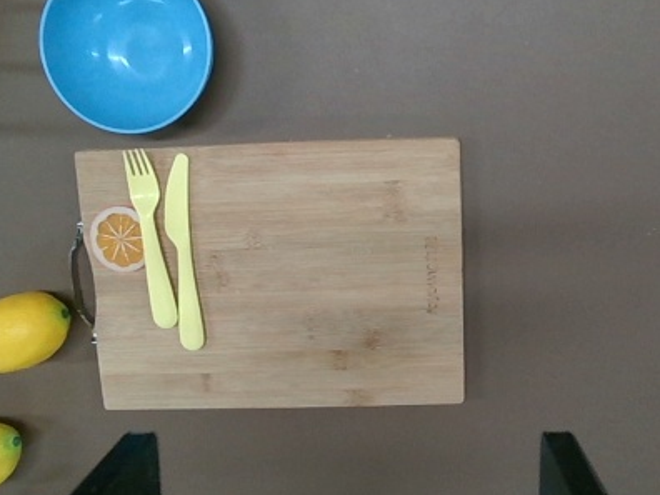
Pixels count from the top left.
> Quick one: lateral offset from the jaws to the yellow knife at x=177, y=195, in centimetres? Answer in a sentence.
The side offset from the fingertips to the yellow knife at x=177, y=195 works out to 17.3 centimetres to the left.
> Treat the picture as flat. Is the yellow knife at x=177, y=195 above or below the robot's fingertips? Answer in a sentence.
The yellow knife at x=177, y=195 appears above the robot's fingertips in the picture.
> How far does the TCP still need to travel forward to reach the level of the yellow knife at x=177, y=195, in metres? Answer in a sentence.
Projected onto the approach axis, the distance from the fingertips to the yellow knife at x=177, y=195 comes to 0.390 metres.
